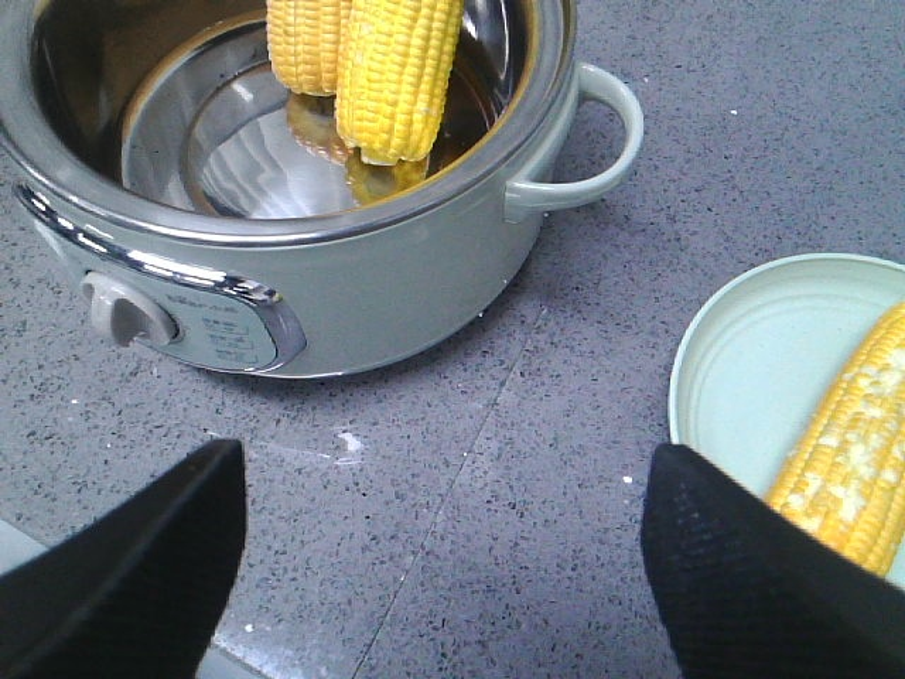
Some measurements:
Q1. How far ahead of the fingertips is the cooker pot, measured along the gripper's pointing direction? I need it in inches.
A1. 6.1

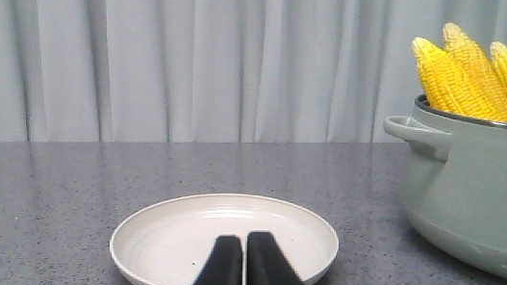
Q2. How far ahead of the fingertips is the white plate at pixel (187,234), measured along the gripper's pointing direction? I need it in inches.
A2. 11.7

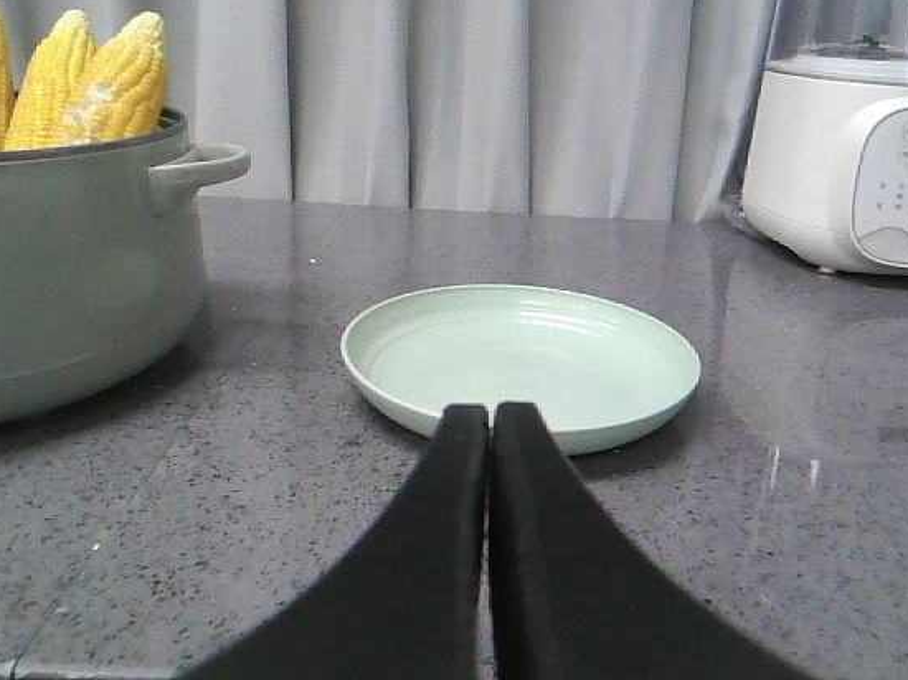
Q3. How far ahead of the fingertips is the corn at pixel (88,78), measured along the gripper's pointing direction? I need it in inches.
A3. 13.8

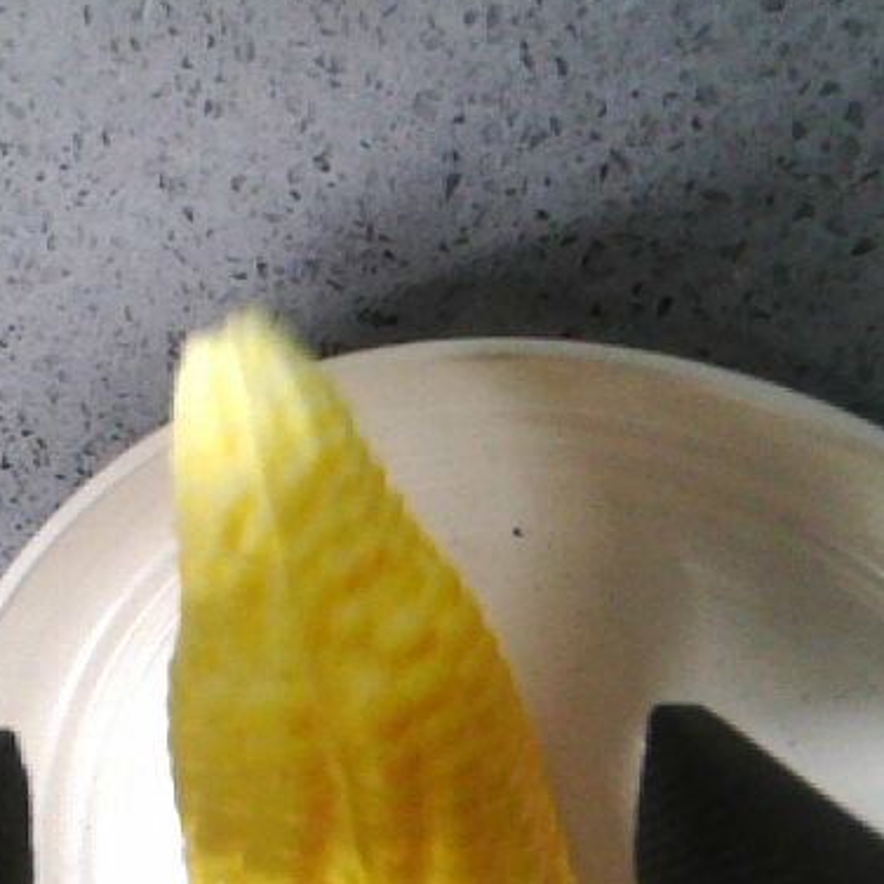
Q4. How far ahead of the fingertips is the white plate, measured along the gripper's pointing direction? I need it in inches.
A4. 1.6

